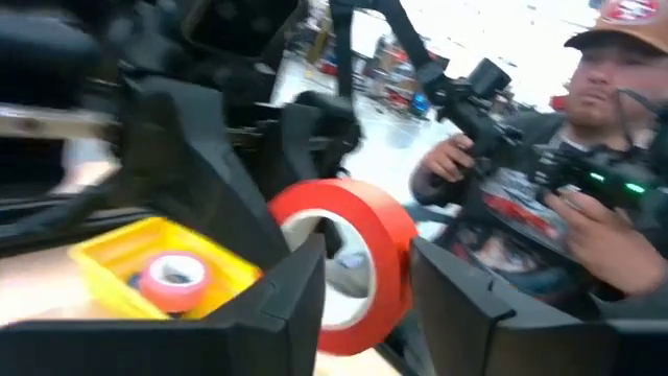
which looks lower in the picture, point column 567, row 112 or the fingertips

The fingertips

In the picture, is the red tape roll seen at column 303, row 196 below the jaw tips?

No

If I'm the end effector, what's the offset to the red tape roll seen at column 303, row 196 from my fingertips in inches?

Left by 0.9 inches, up by 0.4 inches, forward by 0.9 inches

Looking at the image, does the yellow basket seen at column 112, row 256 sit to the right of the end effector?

No

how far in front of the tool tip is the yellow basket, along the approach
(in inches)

7.3 inches

